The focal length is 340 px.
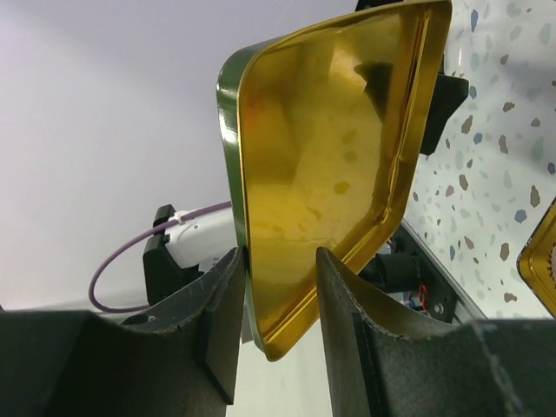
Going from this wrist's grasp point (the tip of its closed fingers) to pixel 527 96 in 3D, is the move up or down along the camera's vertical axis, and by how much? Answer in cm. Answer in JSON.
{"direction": "up", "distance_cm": 12.1}

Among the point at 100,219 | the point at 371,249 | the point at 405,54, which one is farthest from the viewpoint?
the point at 100,219

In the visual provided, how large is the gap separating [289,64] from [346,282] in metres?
0.097

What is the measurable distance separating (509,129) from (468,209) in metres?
0.111

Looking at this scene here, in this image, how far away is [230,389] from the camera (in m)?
0.103

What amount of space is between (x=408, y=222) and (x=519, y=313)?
25.9 centimetres

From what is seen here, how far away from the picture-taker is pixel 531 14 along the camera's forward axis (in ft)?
0.940

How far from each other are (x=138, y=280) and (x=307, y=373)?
5.877 feet

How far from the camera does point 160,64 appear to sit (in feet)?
2.056

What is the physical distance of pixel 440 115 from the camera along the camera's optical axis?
23.2 centimetres

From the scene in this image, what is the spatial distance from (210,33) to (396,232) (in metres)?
0.487

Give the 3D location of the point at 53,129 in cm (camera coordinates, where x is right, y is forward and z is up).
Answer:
(-45.9, 66.9, 16.6)

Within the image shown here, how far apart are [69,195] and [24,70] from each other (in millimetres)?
250

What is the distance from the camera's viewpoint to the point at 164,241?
0.410 meters

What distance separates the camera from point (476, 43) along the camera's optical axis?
1.173 ft

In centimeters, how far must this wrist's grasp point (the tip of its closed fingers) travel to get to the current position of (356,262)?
12.2

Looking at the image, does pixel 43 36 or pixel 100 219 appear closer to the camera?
pixel 43 36

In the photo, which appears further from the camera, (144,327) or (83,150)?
(83,150)

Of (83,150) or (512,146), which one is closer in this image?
(512,146)

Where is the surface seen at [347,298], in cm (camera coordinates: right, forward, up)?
(1.6, 8.8, -2.2)

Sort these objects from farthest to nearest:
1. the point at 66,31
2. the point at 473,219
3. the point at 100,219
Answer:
1. the point at 100,219
2. the point at 66,31
3. the point at 473,219

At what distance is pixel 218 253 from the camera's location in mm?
437

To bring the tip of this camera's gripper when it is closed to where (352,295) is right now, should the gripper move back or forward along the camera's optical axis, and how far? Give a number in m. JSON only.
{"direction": "back", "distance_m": 0.060}

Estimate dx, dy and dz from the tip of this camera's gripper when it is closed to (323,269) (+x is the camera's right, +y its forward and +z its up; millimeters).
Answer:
(16, -23, -3)

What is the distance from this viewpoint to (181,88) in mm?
649

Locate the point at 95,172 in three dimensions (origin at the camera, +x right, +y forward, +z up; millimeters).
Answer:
(-398, 715, 87)

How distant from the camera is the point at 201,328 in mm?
70
